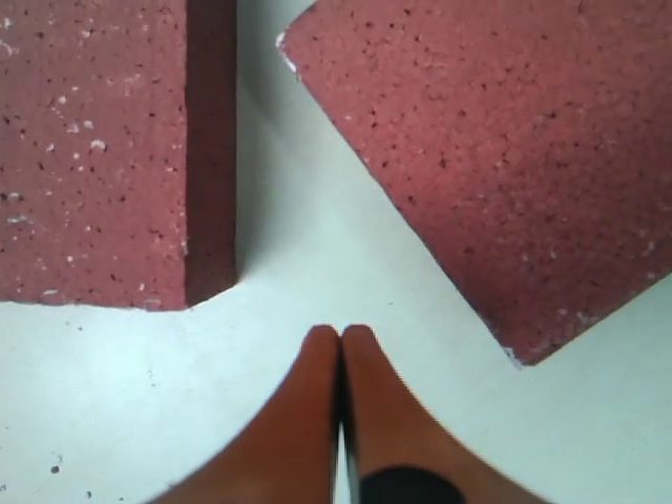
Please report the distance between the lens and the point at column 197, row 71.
It's 16.3 cm away.

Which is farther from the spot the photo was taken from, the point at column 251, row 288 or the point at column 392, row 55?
I'd go with the point at column 251, row 288.

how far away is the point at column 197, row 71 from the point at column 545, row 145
It's about 10.6 cm.

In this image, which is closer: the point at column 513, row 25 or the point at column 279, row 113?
Going with the point at column 513, row 25.

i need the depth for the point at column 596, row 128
The point at column 596, row 128 sits about 14.0 cm away.

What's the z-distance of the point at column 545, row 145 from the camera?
I'd say 14.2 cm.

